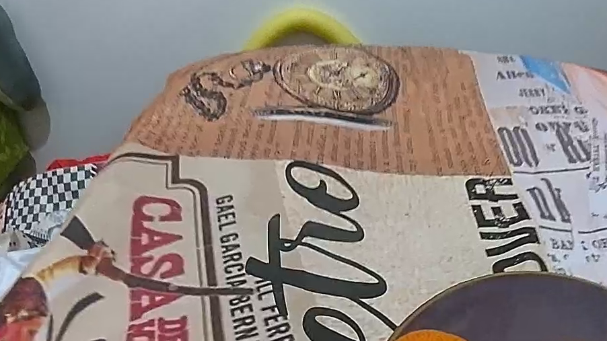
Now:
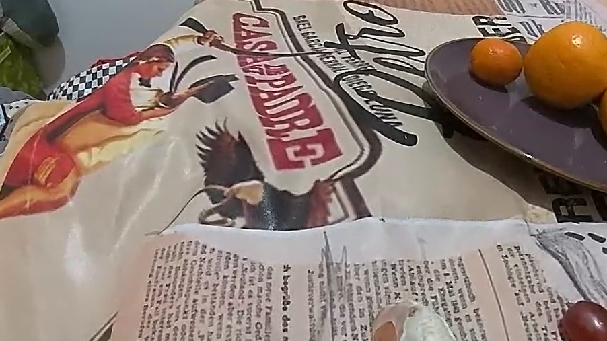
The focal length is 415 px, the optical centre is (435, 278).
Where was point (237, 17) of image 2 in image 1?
[140, 206]
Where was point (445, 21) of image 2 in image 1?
[427, 193]
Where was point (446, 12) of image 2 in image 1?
[430, 171]
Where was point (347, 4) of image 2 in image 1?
[291, 170]
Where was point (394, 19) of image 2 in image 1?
[354, 197]
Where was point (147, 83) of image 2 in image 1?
out of view
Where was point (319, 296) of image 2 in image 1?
out of view
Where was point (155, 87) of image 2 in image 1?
out of view
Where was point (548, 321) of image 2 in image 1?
out of view
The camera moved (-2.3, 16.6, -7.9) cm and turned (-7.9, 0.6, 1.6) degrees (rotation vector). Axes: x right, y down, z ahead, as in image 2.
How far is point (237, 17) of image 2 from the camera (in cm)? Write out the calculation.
In image 1: (140, 206)
Lens distortion: too large to triangulate
Depth by eye ≈ 29.4 cm
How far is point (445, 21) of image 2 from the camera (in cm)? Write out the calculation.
In image 1: (427, 193)
Lens distortion: too large to triangulate
Depth by eye ≈ 37.8 cm
